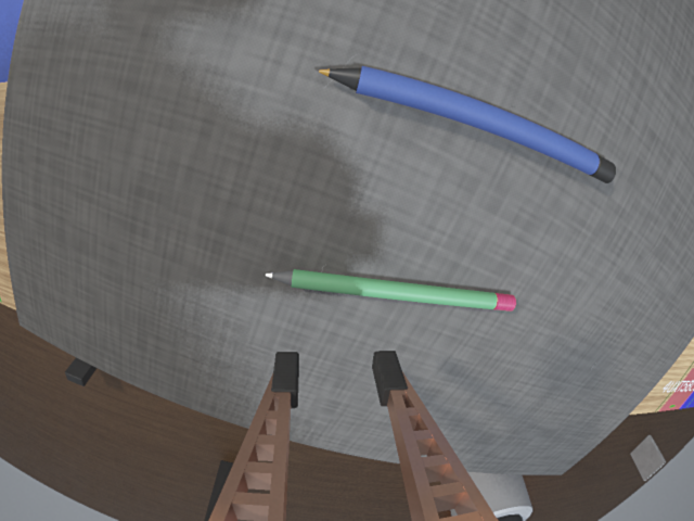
[request] Depth to the surface at <585, 329>, please. In centimetres, please.
[reply] The camera sees the surface at <585, 329> at a depth of 17.6 cm.
[request] What distance separates the pen at <473, 116> from the camera? In centimetres, please.
[reply] The pen at <473, 116> lies at roughly 11.5 cm from the camera.
[request] Tell me how far into the scene the surface at <385, 420> sits, measured from the camera. In centimetres, please.
[reply] Along the camera's viewing axis, the surface at <385, 420> is 20.5 cm out.
[request] Of the surface at <311, 308> and the surface at <334, 394>, which sits deeper in the scene?
[reply] As for the surface at <311, 308> and the surface at <334, 394>, the farther away is the surface at <334, 394>.
[request] Relative to the camera, is the surface at <654, 97> nearer than the surface at <602, 279>? Yes or no?
[reply] yes
[request] Determine the distance from the pen at <473, 116> to the surface at <309, 27>. In centimetres, please.
[reply] As the crow flies, the pen at <473, 116> to the surface at <309, 27> is 6.9 cm.
